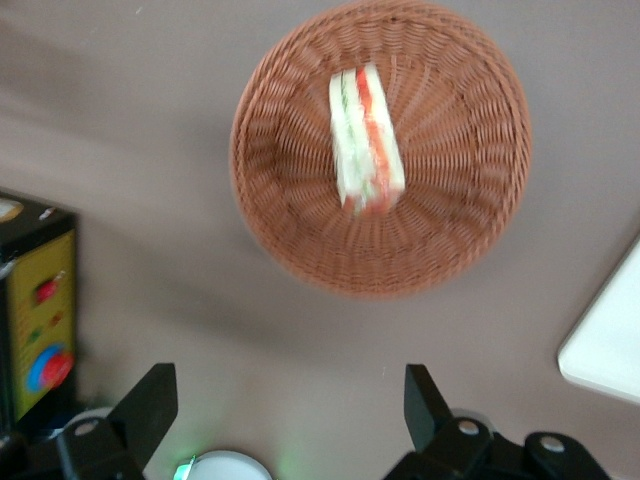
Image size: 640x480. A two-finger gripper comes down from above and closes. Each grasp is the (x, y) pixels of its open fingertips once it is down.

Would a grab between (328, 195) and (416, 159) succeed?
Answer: Yes

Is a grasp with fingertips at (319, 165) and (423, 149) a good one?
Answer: Yes

